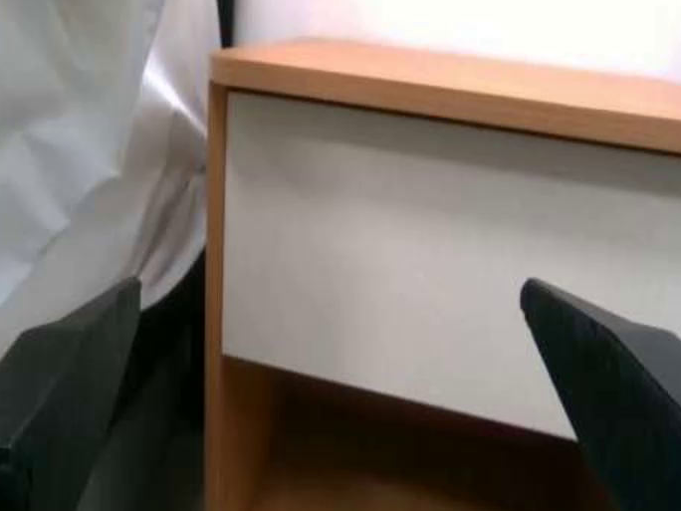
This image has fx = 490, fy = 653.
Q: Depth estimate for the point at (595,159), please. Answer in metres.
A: 0.282 metres
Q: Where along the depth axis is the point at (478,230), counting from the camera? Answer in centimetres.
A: 30.3 centimetres
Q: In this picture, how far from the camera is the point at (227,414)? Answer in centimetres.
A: 38.1 centimetres
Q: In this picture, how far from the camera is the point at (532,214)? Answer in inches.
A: 11.7 inches
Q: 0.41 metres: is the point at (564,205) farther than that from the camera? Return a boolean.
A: false
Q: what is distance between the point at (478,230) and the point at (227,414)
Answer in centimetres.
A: 21.8 centimetres
